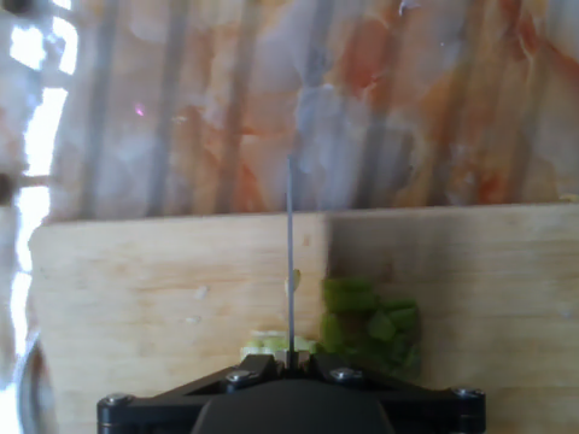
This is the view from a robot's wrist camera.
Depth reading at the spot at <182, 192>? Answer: It's roughly 31.5 centimeters from the lens.
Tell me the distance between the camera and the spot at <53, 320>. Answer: It's roughly 31.2 centimeters from the lens.
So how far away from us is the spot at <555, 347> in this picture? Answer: 28.4 centimeters or so.
